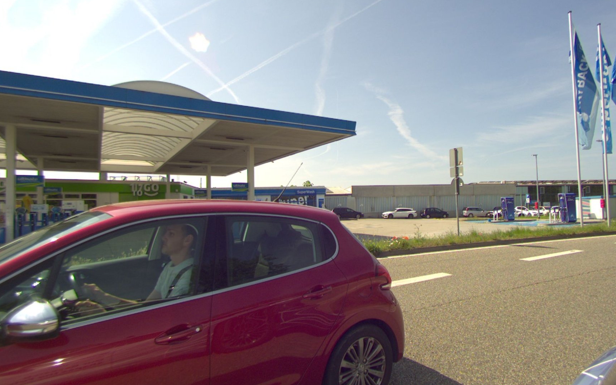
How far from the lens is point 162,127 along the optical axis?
20080 mm

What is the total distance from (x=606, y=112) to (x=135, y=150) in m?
29.7

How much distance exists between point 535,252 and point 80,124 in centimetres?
1729

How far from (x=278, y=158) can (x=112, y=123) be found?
10825 mm

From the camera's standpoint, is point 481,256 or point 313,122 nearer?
point 481,256

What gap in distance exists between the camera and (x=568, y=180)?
54471 millimetres

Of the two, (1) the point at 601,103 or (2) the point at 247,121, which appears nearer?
(2) the point at 247,121

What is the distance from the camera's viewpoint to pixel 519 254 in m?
9.31

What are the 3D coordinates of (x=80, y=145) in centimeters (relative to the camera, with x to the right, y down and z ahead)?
(-1235, -247, 1933)

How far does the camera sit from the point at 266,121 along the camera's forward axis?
1535 centimetres

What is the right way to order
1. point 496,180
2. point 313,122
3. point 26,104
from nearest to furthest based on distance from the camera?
point 26,104 → point 313,122 → point 496,180

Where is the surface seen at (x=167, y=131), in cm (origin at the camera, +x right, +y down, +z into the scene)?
(-699, -294, 1772)

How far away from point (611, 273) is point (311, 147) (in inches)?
635

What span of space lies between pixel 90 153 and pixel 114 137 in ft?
12.4

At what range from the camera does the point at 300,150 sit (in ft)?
74.3

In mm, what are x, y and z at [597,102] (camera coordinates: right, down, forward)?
(14017, -4183, 17270)

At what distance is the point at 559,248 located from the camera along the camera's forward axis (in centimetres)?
1032

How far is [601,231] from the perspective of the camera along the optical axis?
47.3 ft

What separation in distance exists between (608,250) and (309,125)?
37.8 ft

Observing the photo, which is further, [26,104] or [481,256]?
[26,104]

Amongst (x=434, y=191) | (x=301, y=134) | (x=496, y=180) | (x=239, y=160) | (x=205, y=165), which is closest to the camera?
(x=301, y=134)

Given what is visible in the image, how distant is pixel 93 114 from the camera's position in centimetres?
1367

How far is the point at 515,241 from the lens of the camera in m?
11.8
